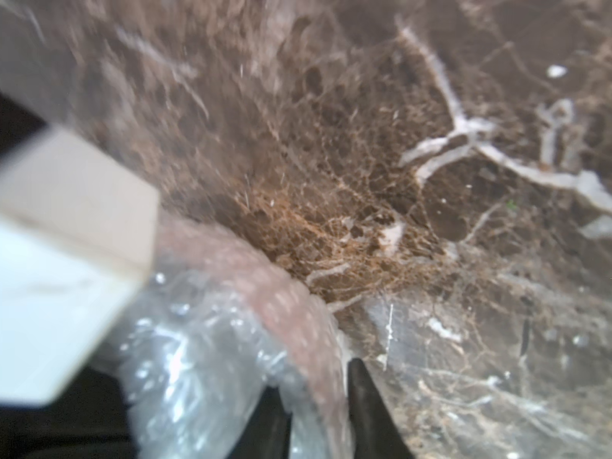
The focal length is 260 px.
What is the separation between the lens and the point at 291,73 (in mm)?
109

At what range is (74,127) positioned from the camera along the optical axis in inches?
5.91

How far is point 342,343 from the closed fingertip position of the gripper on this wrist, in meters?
0.038

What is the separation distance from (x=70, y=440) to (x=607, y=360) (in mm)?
190

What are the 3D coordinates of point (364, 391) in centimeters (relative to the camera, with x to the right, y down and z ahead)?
(1.8, 4.5, 7.6)

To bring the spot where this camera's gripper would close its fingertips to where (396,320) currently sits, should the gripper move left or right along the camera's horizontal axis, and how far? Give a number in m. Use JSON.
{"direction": "right", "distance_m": 0.037}

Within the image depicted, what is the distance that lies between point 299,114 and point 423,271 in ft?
0.274

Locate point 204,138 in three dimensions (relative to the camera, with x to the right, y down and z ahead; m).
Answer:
(-0.049, -0.042, 0.128)

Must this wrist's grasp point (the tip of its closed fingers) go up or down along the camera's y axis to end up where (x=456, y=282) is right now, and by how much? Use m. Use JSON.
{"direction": "up", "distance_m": 0.029}

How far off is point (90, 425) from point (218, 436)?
0.040 metres

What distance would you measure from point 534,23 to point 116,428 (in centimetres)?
18.4

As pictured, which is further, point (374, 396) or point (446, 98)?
point (446, 98)

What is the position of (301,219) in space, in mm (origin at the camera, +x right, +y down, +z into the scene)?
(-2, -5, 122)

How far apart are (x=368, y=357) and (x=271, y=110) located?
0.120 meters

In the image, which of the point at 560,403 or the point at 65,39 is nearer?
the point at 560,403

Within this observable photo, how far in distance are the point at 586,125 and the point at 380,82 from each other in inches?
2.85

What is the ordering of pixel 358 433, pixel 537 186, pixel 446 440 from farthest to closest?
pixel 446 440, pixel 537 186, pixel 358 433

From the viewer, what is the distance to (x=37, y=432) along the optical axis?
0.236 ft

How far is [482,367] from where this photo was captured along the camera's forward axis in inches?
4.43

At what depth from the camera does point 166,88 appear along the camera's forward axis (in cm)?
12.8

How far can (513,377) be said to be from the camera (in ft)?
0.359

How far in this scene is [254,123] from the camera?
11.9 cm

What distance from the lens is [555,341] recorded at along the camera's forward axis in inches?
3.99

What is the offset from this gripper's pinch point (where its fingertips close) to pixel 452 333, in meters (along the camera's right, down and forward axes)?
(0.061, -0.006, 0.018)

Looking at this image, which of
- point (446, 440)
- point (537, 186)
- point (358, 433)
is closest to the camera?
point (358, 433)

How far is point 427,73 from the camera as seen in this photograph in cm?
9.4

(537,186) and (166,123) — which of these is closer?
(537,186)
